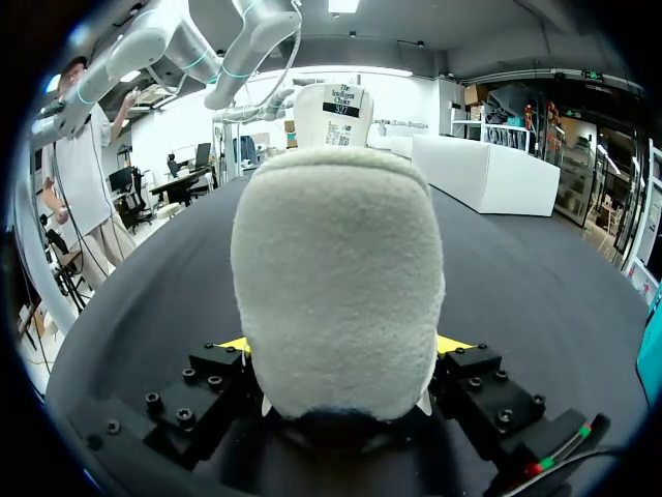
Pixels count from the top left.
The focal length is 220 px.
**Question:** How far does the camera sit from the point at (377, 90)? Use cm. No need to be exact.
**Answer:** Approximately 351 cm.

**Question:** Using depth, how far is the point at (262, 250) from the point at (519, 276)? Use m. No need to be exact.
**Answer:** Approximately 0.27 m.

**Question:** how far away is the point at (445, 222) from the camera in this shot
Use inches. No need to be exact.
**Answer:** Approximately 13 in.

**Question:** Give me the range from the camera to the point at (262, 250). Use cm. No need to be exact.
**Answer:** Approximately 5 cm.

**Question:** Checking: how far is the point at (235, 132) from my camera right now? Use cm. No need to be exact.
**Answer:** Approximately 161 cm.

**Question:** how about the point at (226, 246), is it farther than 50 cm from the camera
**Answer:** No.

